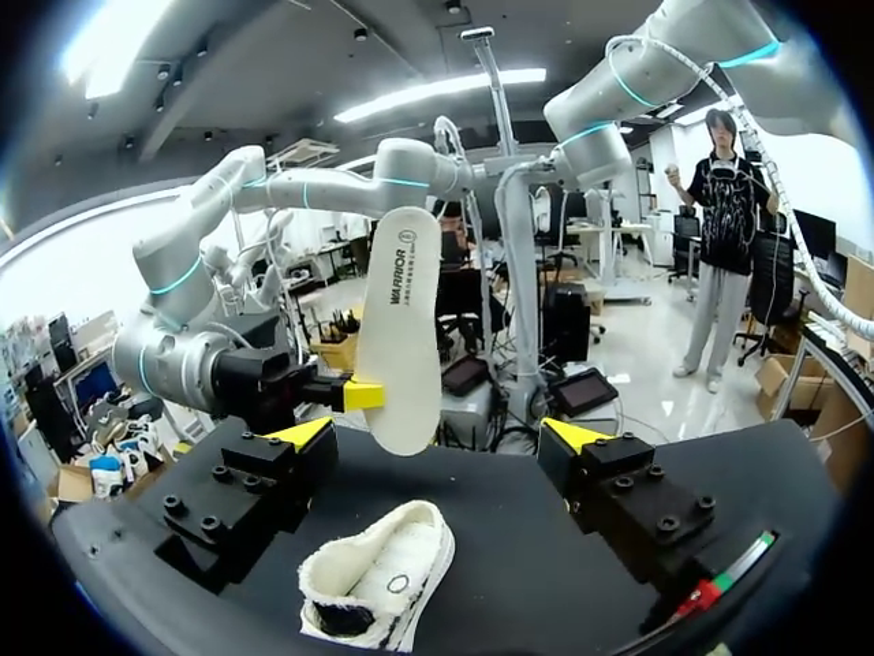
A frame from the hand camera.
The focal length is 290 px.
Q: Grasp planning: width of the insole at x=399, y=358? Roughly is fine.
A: 7 cm.
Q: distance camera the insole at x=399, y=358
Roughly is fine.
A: 27 cm.
